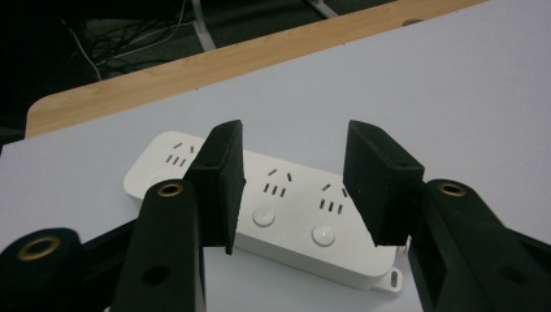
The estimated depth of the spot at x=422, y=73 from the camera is 13.4 inches.
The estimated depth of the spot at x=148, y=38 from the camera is 68.3 inches.
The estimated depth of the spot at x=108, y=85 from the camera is 14.8 inches.
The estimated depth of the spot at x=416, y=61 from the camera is 13.9 inches.
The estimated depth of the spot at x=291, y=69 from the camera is 13.9 inches.
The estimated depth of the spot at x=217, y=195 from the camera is 3.2 inches.
